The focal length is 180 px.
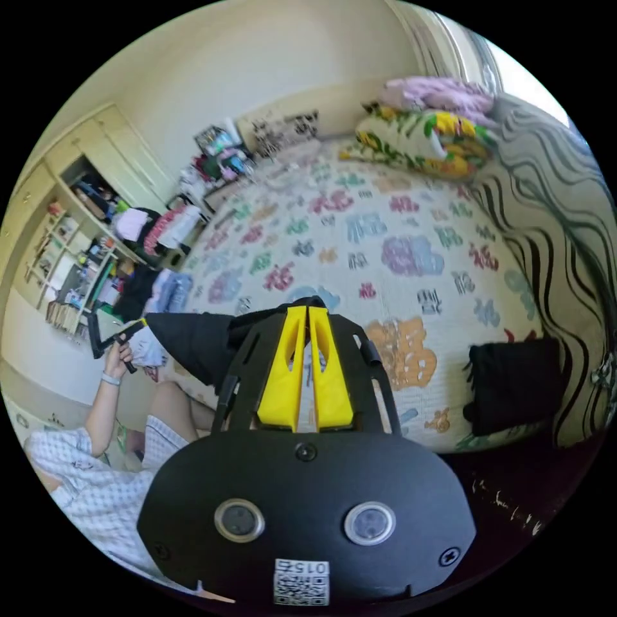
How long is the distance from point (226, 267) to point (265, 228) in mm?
233

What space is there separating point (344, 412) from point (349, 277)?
1.394 ft

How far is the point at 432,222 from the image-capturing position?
460 mm

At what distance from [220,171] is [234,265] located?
1.58m

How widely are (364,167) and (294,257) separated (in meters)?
0.70

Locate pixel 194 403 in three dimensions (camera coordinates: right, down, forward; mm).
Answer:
(-377, 292, 475)

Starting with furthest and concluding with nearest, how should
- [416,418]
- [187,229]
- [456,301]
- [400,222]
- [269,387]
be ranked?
[187,229]
[400,222]
[456,301]
[416,418]
[269,387]

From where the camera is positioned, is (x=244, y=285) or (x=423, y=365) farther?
(x=244, y=285)

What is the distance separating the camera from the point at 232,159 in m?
1.24

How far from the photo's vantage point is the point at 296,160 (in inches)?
39.87

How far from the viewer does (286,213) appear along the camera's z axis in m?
0.71

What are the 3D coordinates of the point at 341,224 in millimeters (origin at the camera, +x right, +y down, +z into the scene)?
(106, -299, 560)

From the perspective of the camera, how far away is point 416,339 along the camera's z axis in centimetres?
33.7

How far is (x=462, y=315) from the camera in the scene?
1.057 feet

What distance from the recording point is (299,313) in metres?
0.11

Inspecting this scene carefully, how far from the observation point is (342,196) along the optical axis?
2.125 ft

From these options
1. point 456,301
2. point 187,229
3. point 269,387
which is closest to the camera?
point 269,387

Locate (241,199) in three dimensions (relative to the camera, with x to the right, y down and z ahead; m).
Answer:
(-0.462, -0.764, 1.022)

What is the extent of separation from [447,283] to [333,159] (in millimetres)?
1052

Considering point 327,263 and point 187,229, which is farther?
point 187,229

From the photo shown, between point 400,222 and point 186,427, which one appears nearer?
point 186,427

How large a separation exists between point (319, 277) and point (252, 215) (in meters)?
0.62

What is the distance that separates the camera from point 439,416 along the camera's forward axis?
0.26 m
